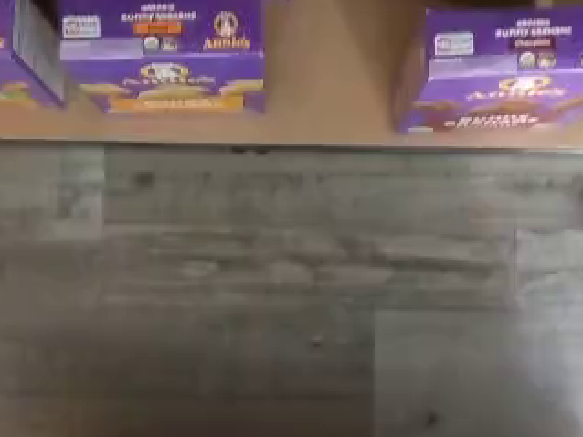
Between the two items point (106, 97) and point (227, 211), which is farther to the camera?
point (227, 211)

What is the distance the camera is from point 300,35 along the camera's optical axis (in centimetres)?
93.2

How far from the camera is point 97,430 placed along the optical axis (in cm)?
97.8

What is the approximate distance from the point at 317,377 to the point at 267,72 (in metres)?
0.27

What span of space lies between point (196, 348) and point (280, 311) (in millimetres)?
83

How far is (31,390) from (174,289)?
15.9 centimetres

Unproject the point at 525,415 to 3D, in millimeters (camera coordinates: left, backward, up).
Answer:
(-206, -982, -175)

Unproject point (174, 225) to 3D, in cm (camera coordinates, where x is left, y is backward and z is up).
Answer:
(10.6, -99.5, -0.6)

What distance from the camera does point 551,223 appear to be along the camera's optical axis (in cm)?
99.5

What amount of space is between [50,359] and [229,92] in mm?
316

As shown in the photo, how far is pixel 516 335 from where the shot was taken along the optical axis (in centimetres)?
98.7

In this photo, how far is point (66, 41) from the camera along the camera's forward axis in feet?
2.41

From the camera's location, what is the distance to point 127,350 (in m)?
0.98

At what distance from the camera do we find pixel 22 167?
998mm

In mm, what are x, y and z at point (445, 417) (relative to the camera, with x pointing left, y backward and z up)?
(-136, -981, -177)

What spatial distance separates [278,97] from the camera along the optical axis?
93.0 centimetres

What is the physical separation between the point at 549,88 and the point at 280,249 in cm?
30.5

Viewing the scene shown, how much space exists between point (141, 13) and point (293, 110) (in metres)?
0.22

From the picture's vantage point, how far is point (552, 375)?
98.5 cm

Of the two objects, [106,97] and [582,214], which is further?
[582,214]
